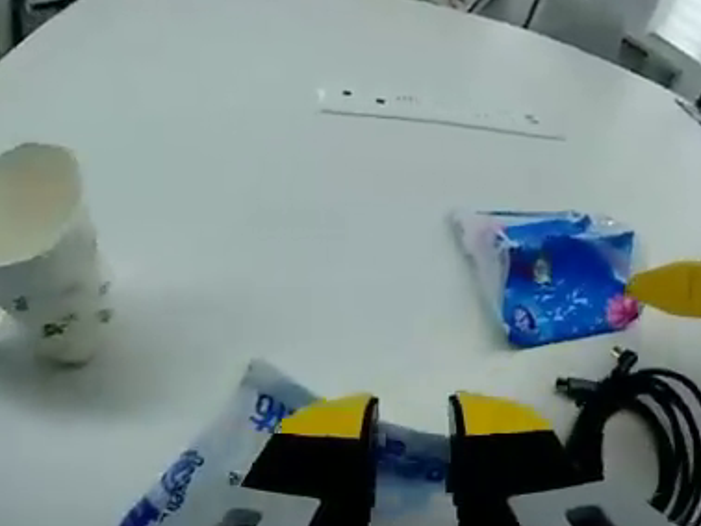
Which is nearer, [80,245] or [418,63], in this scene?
[80,245]

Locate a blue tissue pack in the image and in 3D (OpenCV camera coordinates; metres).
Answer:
(553,275), at (0.131, 0.010, 0.231)

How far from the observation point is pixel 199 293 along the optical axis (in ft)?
0.64

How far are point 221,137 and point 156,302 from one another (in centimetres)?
14.9

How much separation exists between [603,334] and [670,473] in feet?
0.36

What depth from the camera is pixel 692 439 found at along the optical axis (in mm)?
151

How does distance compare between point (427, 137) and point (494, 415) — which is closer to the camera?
point (494, 415)

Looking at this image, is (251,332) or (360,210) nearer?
(251,332)

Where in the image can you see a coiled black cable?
[657, 430]

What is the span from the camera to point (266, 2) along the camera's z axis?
53.4cm

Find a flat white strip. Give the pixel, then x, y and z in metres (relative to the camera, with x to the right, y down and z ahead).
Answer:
[438, 113], at (0.087, -0.151, 0.370)

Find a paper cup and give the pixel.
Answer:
[39,249]

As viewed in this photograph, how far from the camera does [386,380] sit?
0.599 ft

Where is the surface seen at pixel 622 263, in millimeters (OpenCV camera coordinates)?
(199, 5, 241)

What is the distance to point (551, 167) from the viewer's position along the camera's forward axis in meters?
0.35

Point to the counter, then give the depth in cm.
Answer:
[234,134], 28.6 cm

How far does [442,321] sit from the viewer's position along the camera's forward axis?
0.689 feet

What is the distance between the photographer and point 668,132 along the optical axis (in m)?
0.59

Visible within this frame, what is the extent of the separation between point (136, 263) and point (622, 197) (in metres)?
0.44

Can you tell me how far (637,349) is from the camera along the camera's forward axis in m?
0.21

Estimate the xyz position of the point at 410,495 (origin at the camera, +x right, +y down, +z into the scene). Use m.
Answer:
(0.020, 0.092, 0.133)

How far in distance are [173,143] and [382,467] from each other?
0.838 ft
